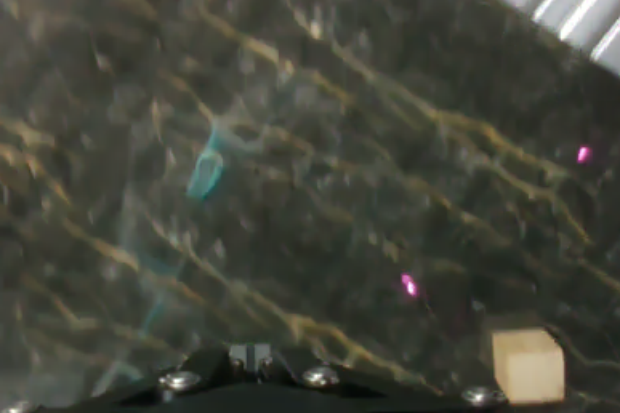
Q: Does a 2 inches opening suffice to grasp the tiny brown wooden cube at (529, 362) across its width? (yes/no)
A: Yes.
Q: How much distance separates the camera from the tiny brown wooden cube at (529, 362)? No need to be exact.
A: Around 15 inches.
